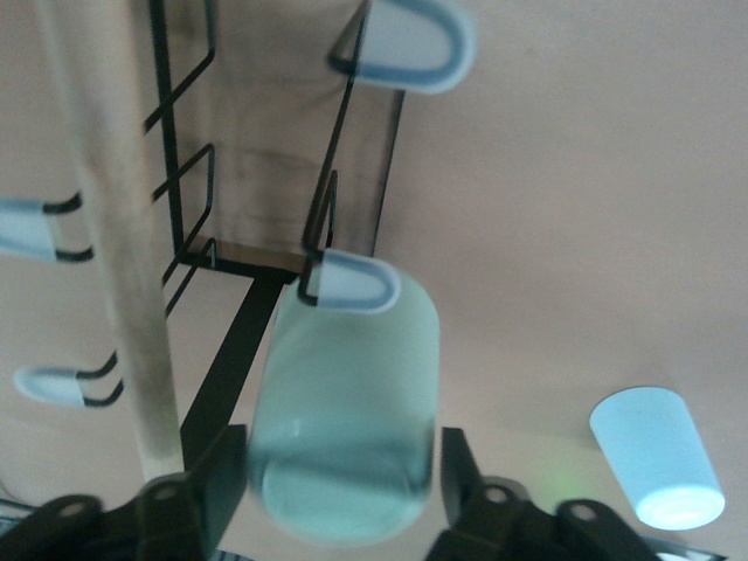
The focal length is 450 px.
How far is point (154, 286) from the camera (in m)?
0.106
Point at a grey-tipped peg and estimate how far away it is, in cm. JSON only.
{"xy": [351, 284], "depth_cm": 14.0}
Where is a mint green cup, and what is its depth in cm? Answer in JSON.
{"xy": [344, 410], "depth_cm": 12.7}
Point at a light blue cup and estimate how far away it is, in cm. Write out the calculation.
Pixel: (657, 455)
Edge pixels: (617, 480), (700, 439)
Size in pixels = √((700 − 617)² + (480 − 439)²) = 93 px
Physical size ≈ 6.6 cm
Distance from the camera = focal length × physical size ÷ size in pixels = 450 × 6.6 ÷ 93 = 31.9 cm
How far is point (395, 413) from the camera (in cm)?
13.0
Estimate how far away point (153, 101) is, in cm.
25.2
